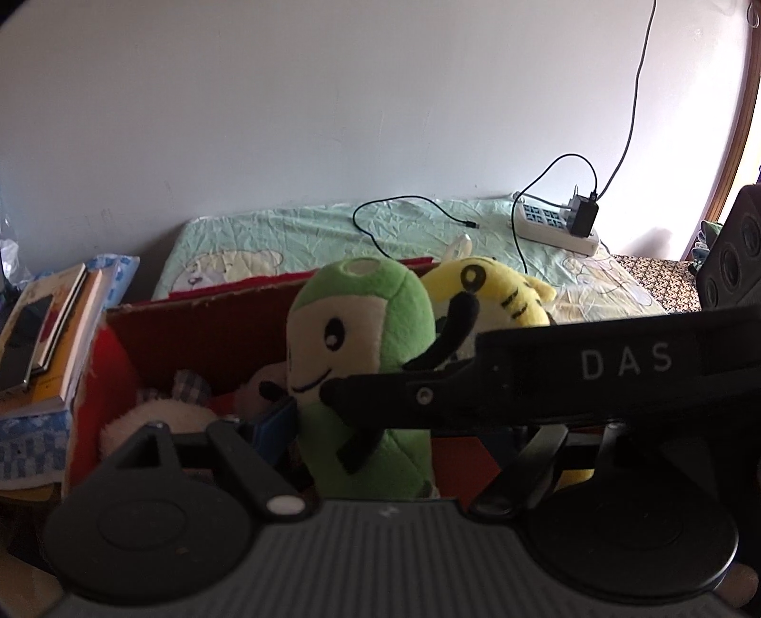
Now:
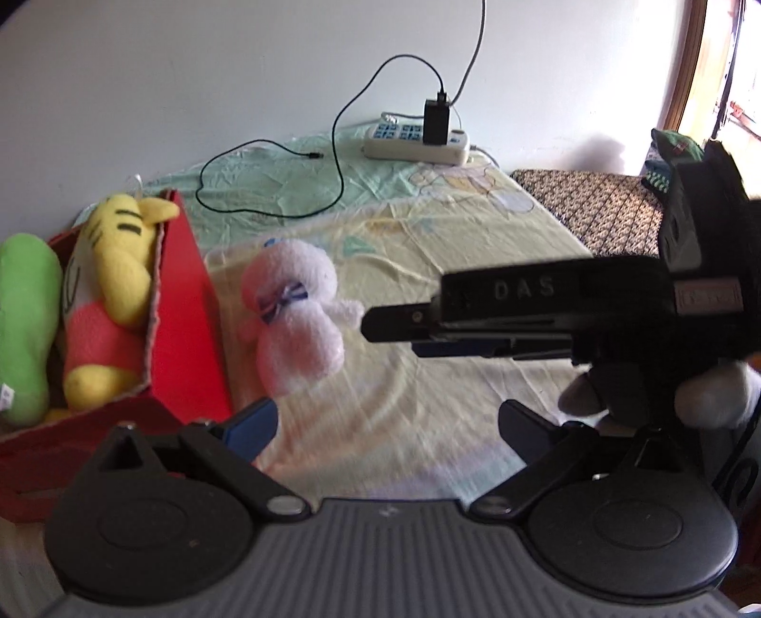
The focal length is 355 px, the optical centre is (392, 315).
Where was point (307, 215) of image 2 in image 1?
hidden
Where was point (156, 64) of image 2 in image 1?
[322, 84]
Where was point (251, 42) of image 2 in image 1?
[422, 94]
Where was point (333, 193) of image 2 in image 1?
hidden
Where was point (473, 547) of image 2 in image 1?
on the gripper
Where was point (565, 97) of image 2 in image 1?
[642, 191]
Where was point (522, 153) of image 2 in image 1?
[603, 239]
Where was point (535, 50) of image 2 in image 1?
[630, 148]
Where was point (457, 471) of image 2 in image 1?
hidden
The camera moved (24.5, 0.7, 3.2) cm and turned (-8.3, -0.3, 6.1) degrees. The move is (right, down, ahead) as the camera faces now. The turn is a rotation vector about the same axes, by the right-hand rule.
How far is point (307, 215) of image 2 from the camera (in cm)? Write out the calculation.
Same point in image 1: hidden, so can't triangulate
Depth ≈ 41.0 cm
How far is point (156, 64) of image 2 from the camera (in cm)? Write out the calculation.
Same point in image 1: (322, 84)
Lens distortion: too large to triangulate
Depth ≈ 37.5 cm
